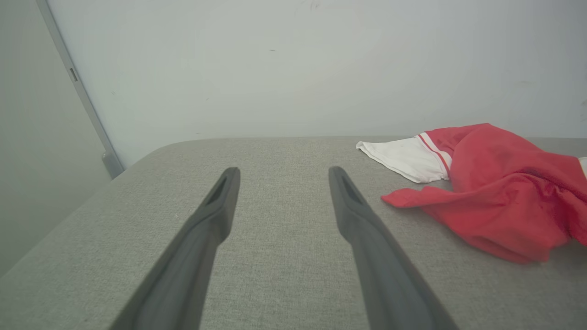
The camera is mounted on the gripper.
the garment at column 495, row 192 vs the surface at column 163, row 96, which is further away the surface at column 163, row 96
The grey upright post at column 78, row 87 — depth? 0.649 m
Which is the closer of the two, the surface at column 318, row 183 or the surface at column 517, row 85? the surface at column 318, row 183
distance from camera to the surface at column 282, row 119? 0.669 m
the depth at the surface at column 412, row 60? 0.555 m
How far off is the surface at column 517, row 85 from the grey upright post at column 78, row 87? 1.243 m
